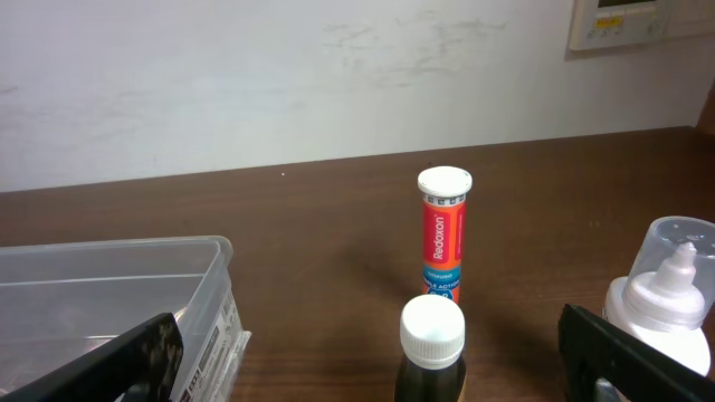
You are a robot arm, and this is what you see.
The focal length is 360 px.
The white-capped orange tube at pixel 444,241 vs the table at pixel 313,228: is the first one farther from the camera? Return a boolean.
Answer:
False
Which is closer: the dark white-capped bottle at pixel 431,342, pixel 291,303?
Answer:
Measured from the camera, the closer of the dark white-capped bottle at pixel 431,342 and pixel 291,303 is the dark white-capped bottle at pixel 431,342.
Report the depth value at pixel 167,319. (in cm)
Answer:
From the viewpoint of this photo, pixel 167,319 is 8.5 cm away.
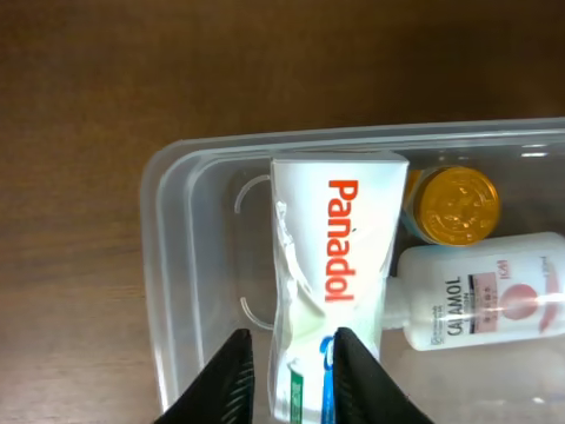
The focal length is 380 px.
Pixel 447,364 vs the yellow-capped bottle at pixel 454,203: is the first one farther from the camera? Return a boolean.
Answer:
True
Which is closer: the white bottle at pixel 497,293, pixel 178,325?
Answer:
Measured from the camera, the closer of the white bottle at pixel 497,293 and pixel 178,325 is the white bottle at pixel 497,293.
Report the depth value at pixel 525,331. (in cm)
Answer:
From the viewpoint of this photo, pixel 525,331 is 21.6 cm away.
